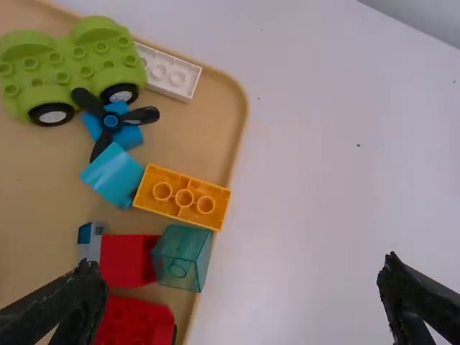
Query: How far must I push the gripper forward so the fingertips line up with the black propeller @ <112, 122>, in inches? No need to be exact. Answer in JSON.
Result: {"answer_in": 5}
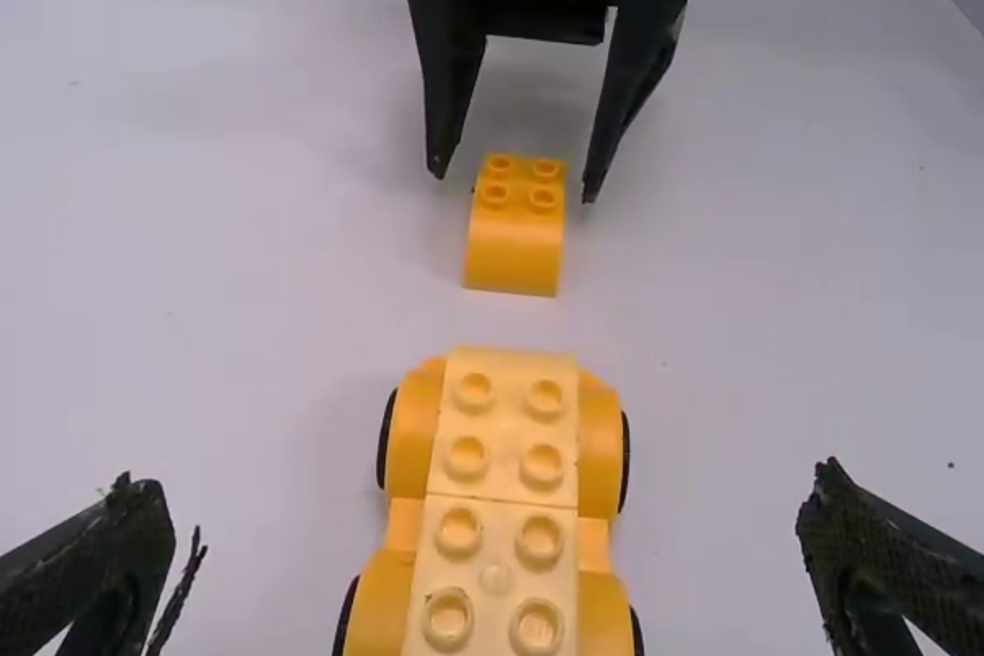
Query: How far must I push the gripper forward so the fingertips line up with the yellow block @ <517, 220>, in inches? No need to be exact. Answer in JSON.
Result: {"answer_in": 5}
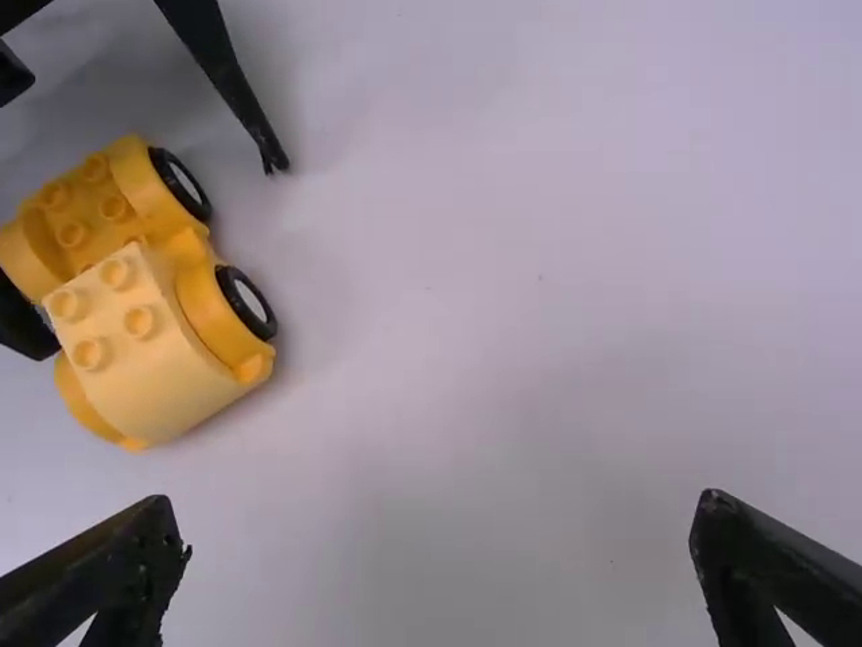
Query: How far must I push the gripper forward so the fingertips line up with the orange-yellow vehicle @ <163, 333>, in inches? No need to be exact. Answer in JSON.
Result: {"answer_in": 2}
